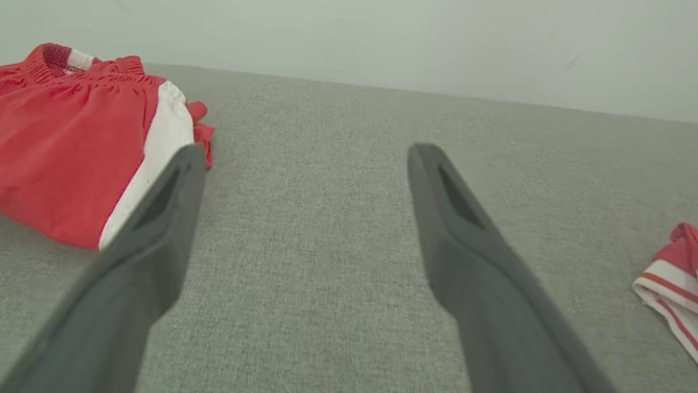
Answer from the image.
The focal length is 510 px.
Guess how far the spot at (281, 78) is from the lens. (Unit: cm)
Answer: 48.2 cm, roughly.
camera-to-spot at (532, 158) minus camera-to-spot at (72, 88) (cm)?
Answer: Looks like 8.4 cm.
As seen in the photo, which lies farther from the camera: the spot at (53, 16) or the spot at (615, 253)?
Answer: The spot at (53, 16) is further.
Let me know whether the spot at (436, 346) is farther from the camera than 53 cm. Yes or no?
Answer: no
